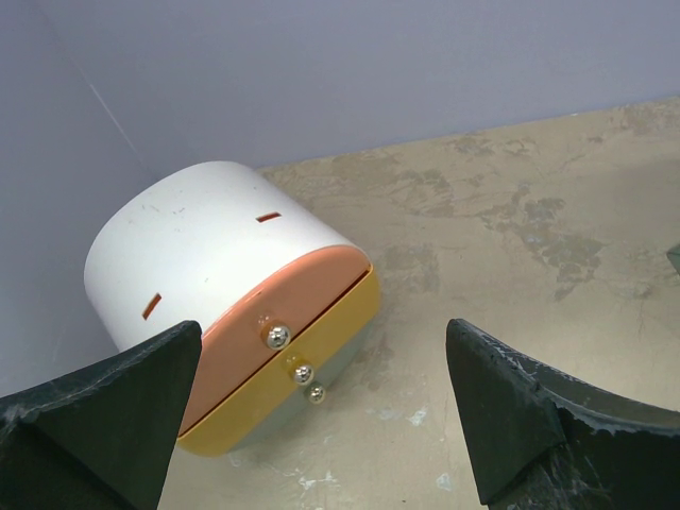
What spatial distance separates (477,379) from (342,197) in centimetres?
57.5

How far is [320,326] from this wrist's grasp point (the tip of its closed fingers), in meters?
0.228

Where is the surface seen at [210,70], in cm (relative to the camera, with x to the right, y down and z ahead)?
(-19.4, -27.1, 59.1)

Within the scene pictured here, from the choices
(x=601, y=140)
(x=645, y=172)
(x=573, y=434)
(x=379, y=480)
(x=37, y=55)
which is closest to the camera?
(x=573, y=434)

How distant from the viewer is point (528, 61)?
2.069ft

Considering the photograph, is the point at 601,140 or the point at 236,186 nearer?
the point at 236,186

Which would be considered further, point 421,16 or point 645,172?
point 645,172

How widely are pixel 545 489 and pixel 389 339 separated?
0.456m

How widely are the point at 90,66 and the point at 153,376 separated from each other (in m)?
0.621

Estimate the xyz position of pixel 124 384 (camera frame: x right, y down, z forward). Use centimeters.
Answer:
(-5.1, 2.9, 9.5)

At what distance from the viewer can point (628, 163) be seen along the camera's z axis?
2.093 feet

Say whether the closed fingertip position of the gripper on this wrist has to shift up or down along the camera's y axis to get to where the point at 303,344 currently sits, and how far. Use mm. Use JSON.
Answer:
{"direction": "down", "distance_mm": 52}

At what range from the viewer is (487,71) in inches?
25.06

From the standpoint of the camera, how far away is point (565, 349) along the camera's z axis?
1.622 ft

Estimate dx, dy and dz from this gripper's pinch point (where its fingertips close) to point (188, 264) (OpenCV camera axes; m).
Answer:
(-0.112, -0.021, 0.168)

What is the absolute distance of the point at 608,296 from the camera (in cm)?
52.3

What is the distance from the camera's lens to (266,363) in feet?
1.130

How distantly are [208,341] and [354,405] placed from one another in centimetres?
25.7

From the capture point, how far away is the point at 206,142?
686mm

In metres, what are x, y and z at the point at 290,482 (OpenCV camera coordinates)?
(-0.060, 0.247, 0.452)

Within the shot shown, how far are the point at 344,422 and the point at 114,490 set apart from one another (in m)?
0.417

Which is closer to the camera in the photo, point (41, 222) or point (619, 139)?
point (41, 222)

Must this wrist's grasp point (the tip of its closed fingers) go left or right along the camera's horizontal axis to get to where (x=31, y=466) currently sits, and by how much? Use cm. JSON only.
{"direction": "left", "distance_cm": 4.3}

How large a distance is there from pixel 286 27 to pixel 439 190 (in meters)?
0.323

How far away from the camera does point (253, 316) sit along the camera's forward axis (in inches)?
11.95

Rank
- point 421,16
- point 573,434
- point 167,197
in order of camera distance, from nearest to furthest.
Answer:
point 573,434 → point 167,197 → point 421,16

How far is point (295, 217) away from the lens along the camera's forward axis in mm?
358
